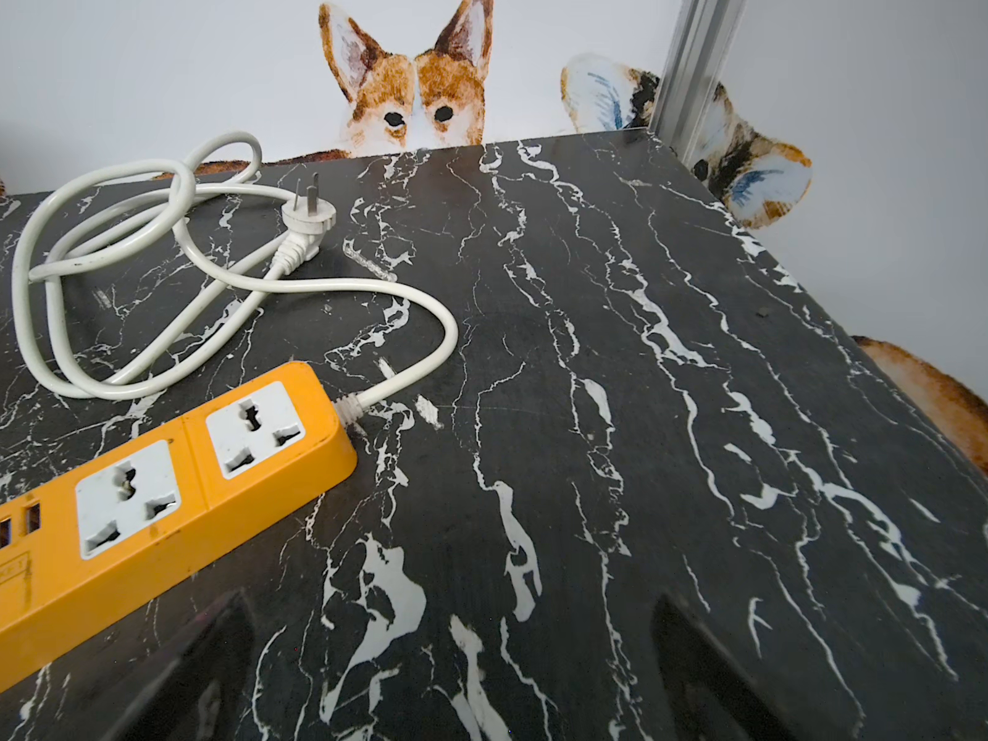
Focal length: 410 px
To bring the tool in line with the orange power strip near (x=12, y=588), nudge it left.
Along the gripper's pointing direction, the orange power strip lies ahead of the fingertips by 31 mm.
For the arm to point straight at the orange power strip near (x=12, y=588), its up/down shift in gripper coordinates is 34 mm down.
